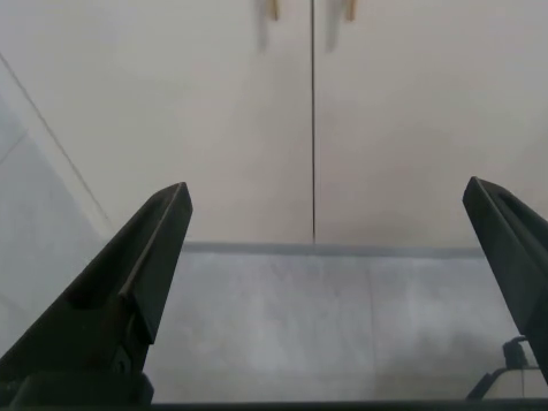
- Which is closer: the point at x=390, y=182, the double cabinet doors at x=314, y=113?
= double cabinet doors at x=314, y=113
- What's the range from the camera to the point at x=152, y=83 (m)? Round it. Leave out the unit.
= 0.52
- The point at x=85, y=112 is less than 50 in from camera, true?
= Yes.
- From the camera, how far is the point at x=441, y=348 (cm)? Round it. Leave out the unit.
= 74
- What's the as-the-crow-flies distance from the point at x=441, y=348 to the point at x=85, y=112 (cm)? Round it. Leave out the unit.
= 78
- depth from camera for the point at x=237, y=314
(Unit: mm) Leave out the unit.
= 831
